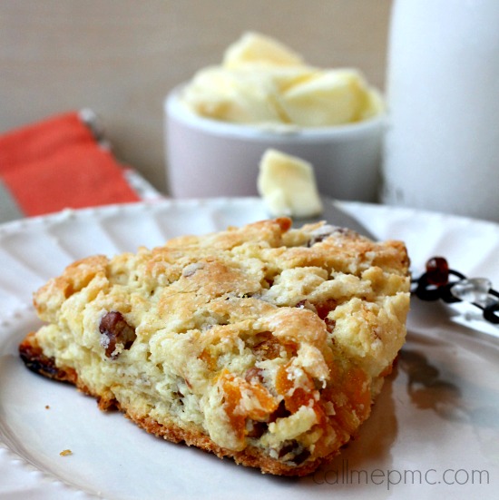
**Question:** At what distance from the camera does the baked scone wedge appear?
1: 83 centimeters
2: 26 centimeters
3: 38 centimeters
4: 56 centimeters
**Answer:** 2

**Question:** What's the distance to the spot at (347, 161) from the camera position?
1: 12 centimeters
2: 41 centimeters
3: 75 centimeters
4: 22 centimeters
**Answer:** 2

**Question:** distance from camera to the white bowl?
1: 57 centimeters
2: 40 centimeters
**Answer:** 2

